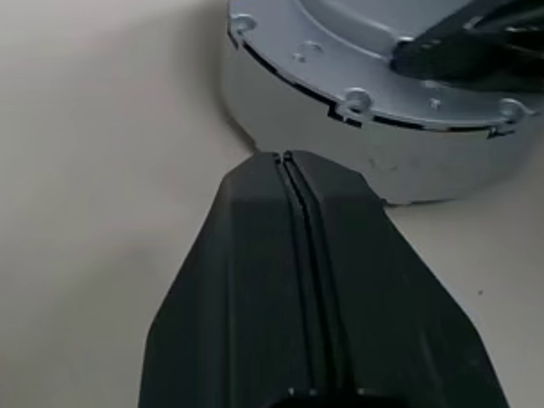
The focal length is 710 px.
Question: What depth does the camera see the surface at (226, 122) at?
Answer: 191 mm.

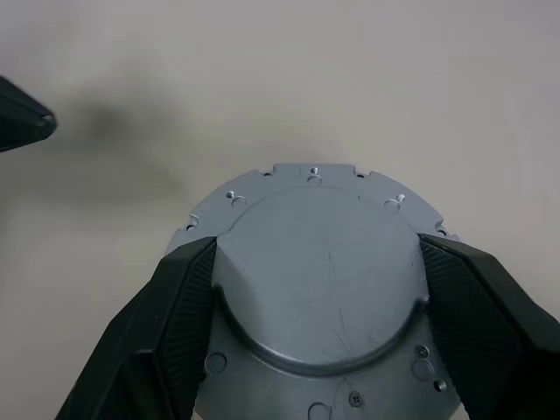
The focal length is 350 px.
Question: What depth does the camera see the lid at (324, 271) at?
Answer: 90 mm.

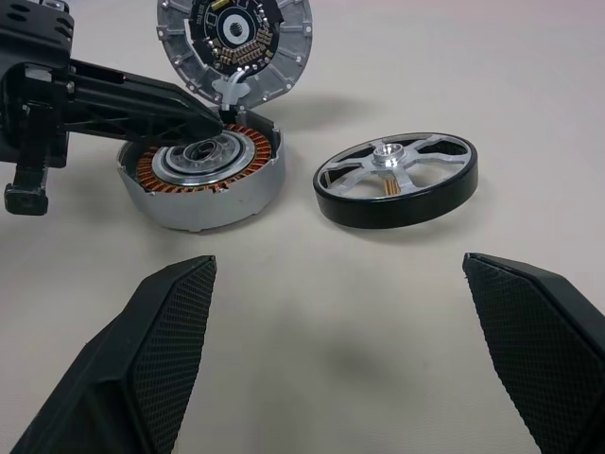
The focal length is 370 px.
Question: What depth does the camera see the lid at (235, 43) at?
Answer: 221 mm.

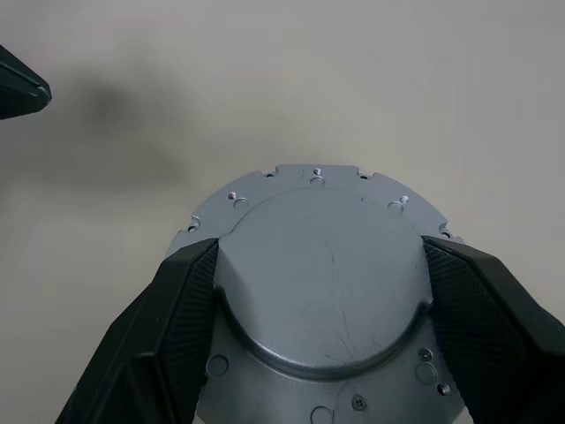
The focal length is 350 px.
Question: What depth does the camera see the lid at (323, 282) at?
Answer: 88 mm.

